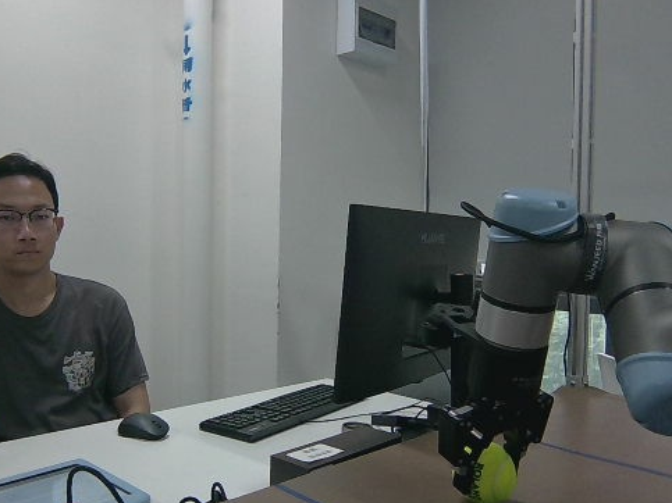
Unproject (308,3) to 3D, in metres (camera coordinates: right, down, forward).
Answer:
(-0.105, -0.931, 2.441)

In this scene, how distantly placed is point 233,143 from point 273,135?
0.673 feet

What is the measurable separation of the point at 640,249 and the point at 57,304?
124.3 cm

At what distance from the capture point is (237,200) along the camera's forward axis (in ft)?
8.12

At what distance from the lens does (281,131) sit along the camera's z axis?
234.8 centimetres

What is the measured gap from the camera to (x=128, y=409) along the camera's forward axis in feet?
4.88

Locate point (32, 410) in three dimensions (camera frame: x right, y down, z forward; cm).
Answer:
(-66.3, 34.9, 136.7)

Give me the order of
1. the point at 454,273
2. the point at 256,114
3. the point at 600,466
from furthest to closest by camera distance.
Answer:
the point at 256,114, the point at 454,273, the point at 600,466

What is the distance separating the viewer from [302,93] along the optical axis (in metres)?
2.43

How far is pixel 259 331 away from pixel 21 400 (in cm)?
112.5

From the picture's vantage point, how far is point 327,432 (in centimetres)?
128.5

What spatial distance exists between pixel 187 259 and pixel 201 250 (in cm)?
6.4

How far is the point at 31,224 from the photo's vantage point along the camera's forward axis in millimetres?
1328

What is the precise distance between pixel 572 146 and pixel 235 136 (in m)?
1.46

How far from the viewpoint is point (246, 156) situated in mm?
2444

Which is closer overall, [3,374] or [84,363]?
[3,374]

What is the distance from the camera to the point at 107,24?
242.3 cm

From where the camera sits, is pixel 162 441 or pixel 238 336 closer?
pixel 162 441

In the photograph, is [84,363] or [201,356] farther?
[201,356]

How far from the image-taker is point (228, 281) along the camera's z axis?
2.50 m

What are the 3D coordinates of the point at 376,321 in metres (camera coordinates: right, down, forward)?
(0.067, 0.117, 1.077)

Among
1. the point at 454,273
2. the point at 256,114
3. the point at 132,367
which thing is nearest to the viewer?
the point at 454,273

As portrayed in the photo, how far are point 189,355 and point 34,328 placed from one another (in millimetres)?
1153
